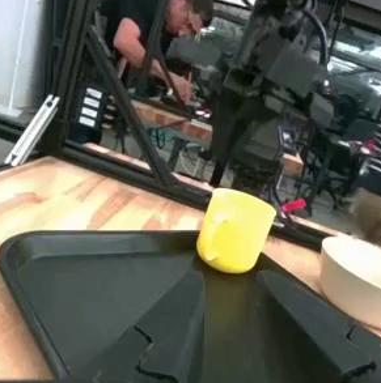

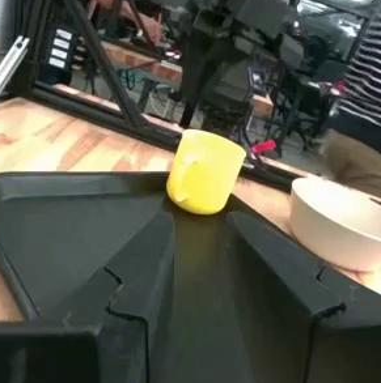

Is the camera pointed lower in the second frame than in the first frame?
yes
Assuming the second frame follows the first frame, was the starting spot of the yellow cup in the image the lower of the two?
yes
